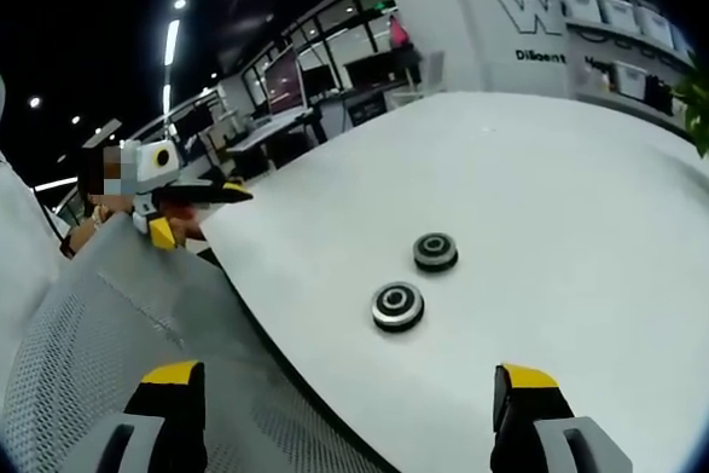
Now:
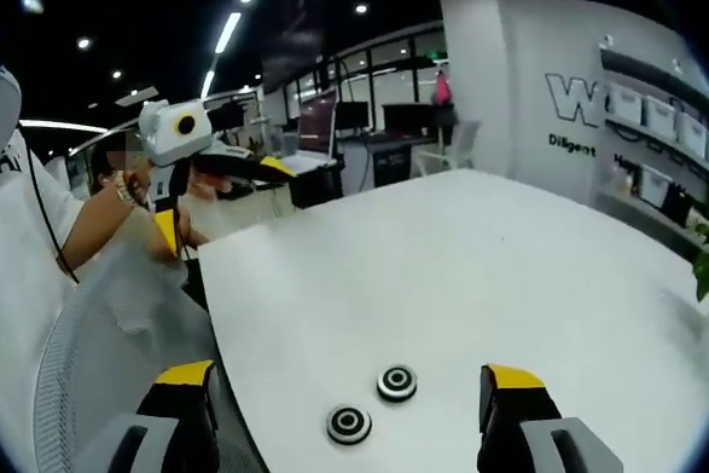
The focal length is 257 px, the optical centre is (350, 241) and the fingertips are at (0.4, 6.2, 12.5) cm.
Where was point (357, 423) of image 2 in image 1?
[406, 300]
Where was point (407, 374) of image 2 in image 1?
[444, 239]
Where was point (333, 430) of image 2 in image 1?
[380, 313]
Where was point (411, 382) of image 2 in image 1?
[450, 247]
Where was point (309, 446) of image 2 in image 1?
[357, 347]
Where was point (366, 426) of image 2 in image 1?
[418, 301]
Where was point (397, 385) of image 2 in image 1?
[435, 250]
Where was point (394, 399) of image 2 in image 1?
[435, 268]
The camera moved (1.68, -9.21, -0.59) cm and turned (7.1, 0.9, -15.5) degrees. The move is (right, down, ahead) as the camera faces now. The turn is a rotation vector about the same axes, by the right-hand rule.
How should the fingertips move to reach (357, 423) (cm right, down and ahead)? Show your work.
In image 1: (406, 300)
Lens distortion: too large to triangulate
Estimated depth ≈ 20.2 cm
Right of the camera ≈ 0.6 cm
Down from the camera ≈ 17.4 cm
From the fingertips = (right, down, depth) − fingertips = (0.6, 17.4, 20.2) − (0.4, 6.2, 12.5) = (0.2, 11.2, 7.7) cm
Would the fingertips close on that exact spot? no
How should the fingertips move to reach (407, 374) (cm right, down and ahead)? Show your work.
In image 1: (444, 239)
Lens distortion: too large to triangulate
Estimated depth ≈ 24.6 cm
Right of the camera ≈ 6.1 cm
Down from the camera ≈ 14.3 cm
From the fingertips = (right, down, depth) − fingertips = (6.1, 14.3, 24.6) − (0.4, 6.2, 12.5) = (5.7, 8.1, 12.1) cm
Would the fingertips close on that exact spot? no
